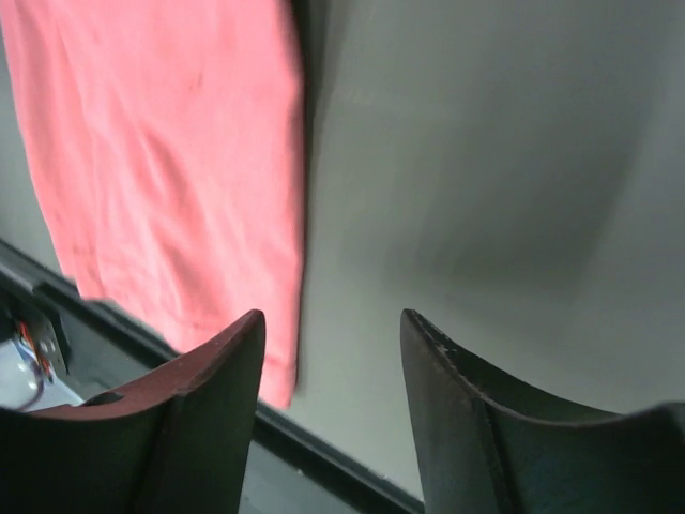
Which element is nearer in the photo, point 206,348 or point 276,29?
point 206,348

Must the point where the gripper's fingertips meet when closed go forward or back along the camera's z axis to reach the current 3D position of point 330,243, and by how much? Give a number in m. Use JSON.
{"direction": "forward", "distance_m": 0.026}

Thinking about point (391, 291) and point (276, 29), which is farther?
point (391, 291)

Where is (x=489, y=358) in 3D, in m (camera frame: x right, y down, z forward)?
(0.054, 0.036, 0.154)

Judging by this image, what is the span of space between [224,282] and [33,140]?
6.24 inches

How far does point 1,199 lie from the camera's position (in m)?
0.360

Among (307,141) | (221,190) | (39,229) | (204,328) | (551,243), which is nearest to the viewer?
(551,243)

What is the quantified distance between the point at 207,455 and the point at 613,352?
4.75 inches

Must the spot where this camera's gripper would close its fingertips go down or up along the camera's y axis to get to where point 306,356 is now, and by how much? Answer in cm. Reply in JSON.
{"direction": "down", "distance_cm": 2.8}

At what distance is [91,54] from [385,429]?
0.236m

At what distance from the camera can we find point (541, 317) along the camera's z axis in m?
0.137

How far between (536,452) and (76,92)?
0.917 feet

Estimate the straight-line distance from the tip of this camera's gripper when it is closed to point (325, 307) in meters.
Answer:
0.042

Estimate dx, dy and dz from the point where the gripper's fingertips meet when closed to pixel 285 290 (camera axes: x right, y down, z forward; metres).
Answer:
(-0.023, -0.006, 0.047)

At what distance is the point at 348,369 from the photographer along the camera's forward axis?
0.199 m

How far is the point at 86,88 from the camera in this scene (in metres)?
0.226

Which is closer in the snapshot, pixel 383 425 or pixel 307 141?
pixel 307 141

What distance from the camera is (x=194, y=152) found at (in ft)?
0.649

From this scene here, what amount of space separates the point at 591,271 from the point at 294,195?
0.352ft

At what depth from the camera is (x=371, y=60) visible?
13.5cm

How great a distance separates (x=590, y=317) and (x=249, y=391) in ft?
0.348

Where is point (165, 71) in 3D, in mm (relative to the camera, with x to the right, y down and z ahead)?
(-79, -84, 185)

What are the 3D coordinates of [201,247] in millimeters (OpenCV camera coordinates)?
(-75, -7, 224)

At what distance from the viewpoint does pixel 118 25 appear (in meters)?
0.188

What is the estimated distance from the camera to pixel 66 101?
0.789 ft

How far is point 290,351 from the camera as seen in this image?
8.26 inches

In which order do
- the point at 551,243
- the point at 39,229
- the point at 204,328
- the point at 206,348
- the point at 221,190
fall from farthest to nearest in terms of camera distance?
1. the point at 39,229
2. the point at 204,328
3. the point at 221,190
4. the point at 551,243
5. the point at 206,348
